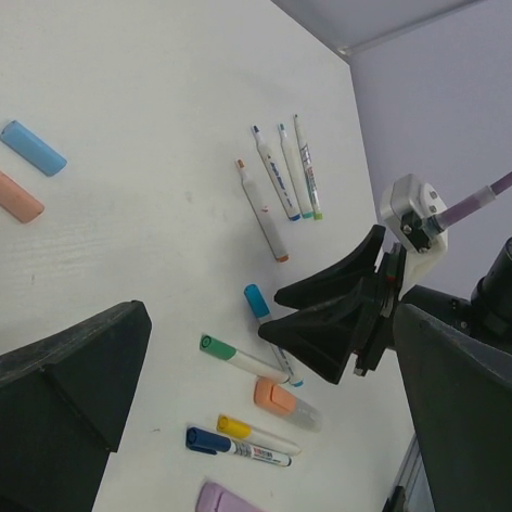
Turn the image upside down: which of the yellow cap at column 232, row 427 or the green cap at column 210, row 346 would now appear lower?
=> The green cap
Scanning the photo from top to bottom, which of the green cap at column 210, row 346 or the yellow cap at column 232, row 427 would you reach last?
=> The yellow cap
